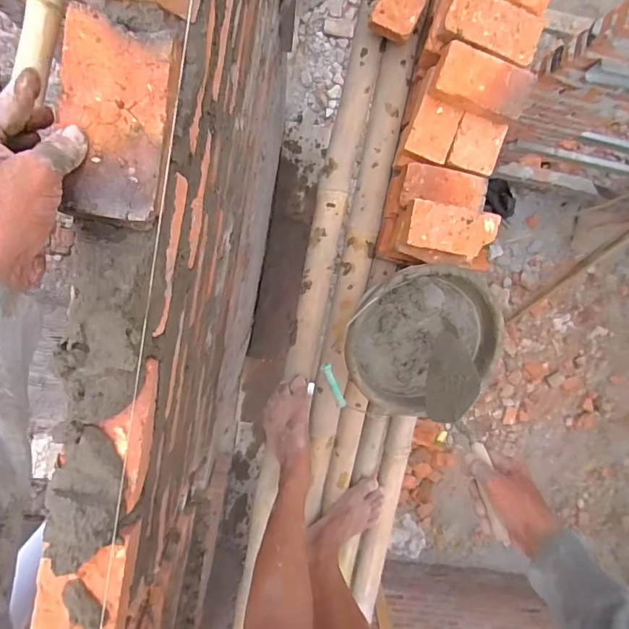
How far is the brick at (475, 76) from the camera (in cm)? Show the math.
Edges: (435, 65), (525, 103)
Physical size ≈ 16.7 cm
Apparent size = sqrt((525 - 435)^2 + (103 - 65)^2) = 98 px
Focal length ≈ 450 px
Distance = focal length * physical size / apparent size = 450 * 16.7 / 98 = 76.7 cm
